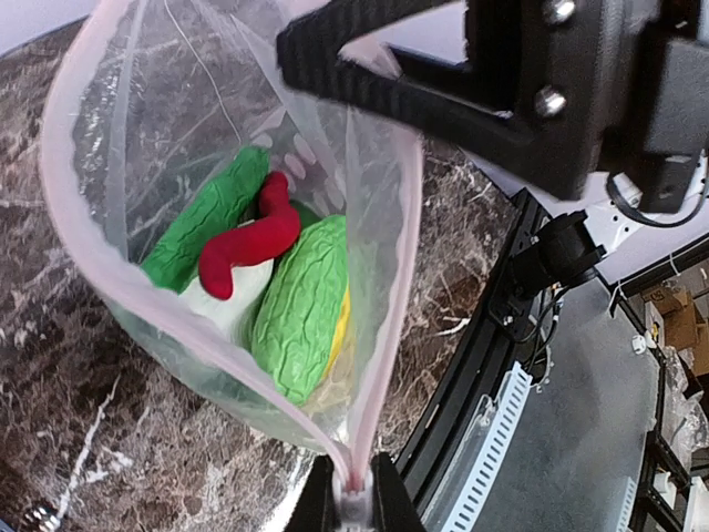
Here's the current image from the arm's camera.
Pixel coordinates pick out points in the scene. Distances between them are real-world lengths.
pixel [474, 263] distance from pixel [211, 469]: 39.9cm
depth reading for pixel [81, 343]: 26.0cm
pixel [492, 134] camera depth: 8.1cm
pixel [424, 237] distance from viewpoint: 47.0cm
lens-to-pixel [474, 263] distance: 49.1cm
